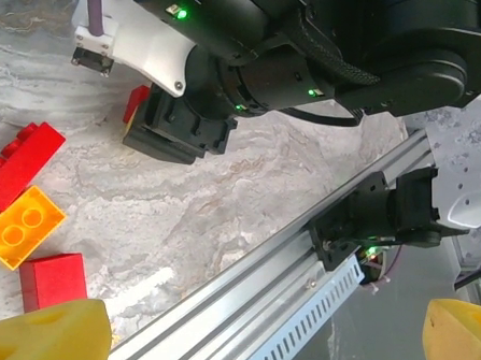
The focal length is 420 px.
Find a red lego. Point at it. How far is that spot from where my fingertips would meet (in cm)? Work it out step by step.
Where the fingertips would meet: pixel (266, 322), depth ≈ 9.3 cm
Red lego: pixel (10, 173), depth ≈ 26.5 cm
Forward = object depth − fingertip depth = 26.5 − 9.3 = 17.2 cm
Right of the fingertips ≈ -16.0 cm
Down from the fingertips ≈ -2.9 cm
Total distance = √(forward² + right² + down²) = √(17.2² + (-16.0)² + (-2.9)²) = 23.7 cm
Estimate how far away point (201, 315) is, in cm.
38.9
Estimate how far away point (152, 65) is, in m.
0.264
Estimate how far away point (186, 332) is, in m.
0.375
